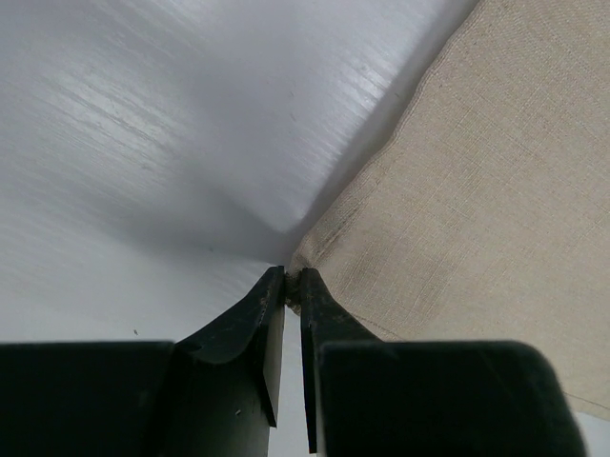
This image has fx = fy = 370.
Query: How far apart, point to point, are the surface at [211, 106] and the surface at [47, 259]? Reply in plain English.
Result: They're about 8.5 centimetres apart.
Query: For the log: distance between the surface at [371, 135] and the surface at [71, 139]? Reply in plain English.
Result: ~10.1 centimetres
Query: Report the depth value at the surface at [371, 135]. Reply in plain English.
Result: About 13.6 centimetres.
